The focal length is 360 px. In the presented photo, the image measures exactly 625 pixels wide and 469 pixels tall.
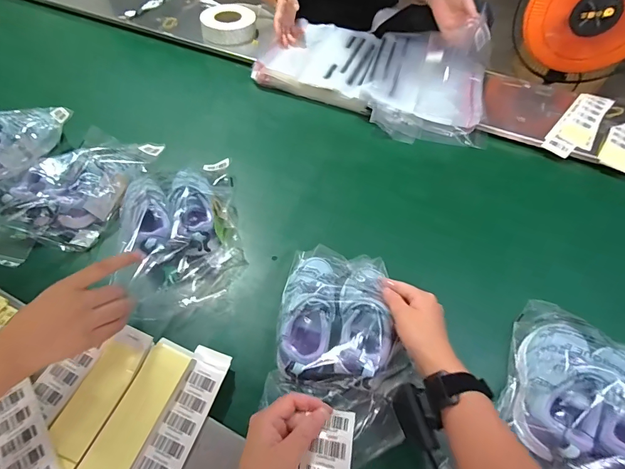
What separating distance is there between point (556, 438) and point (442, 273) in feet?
0.885

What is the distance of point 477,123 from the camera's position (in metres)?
0.817

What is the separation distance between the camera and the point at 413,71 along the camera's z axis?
0.855m

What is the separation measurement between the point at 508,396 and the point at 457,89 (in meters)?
0.648

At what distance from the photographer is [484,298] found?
612 millimetres

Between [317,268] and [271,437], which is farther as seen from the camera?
[317,268]

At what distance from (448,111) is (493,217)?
0.262 metres

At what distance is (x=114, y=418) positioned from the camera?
39.2cm

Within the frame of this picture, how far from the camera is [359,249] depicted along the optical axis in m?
0.647

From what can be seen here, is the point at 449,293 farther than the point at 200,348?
Yes

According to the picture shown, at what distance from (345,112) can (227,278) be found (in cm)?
49.6

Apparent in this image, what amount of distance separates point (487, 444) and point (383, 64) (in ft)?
2.602

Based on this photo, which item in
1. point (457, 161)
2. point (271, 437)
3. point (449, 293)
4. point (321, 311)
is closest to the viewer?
point (271, 437)

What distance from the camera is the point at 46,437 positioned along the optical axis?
368mm

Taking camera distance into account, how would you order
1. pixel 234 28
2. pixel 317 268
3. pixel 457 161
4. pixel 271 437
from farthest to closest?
pixel 234 28 → pixel 457 161 → pixel 317 268 → pixel 271 437

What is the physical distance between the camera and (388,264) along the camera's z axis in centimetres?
64.0

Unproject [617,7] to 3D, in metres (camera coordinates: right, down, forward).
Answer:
(0.679, -0.512, 0.888)

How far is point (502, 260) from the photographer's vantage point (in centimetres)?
67.1

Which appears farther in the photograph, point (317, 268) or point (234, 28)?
point (234, 28)

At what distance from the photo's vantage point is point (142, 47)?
3.136ft

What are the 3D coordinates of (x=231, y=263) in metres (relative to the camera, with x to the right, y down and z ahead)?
(-0.135, 0.048, 0.576)

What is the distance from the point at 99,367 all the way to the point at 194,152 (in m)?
0.451

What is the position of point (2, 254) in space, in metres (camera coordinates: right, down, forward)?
(-0.463, 0.030, 0.480)
